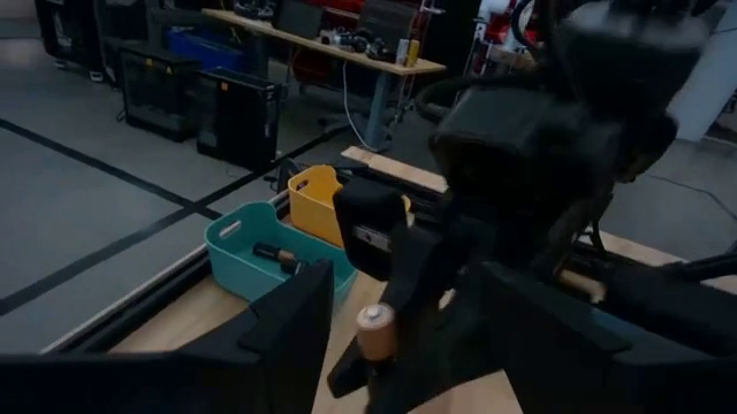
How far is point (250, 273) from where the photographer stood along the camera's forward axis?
346mm

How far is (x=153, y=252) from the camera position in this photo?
5.200ft

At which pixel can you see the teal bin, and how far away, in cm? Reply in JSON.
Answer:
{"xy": [276, 259], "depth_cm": 43.3}

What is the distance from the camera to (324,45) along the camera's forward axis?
7.898 ft

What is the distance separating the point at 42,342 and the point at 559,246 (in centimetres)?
154.1

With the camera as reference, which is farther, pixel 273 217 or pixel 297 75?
pixel 297 75

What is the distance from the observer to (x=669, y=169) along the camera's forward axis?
12.403ft

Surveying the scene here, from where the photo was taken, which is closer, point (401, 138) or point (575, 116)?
point (575, 116)

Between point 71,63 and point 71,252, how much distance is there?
2.730 m

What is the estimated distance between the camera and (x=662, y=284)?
0.128 m

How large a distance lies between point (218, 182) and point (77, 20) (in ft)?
7.100

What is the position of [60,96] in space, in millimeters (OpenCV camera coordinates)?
(-2314, -858, 2748)

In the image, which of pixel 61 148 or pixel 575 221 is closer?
pixel 575 221

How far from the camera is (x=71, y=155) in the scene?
2089mm

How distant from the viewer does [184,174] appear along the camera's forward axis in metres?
2.169

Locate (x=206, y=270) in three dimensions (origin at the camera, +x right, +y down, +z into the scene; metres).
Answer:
(-0.174, 0.063, 0.393)

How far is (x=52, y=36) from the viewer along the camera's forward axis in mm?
3133

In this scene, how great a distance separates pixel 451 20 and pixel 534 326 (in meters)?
3.464
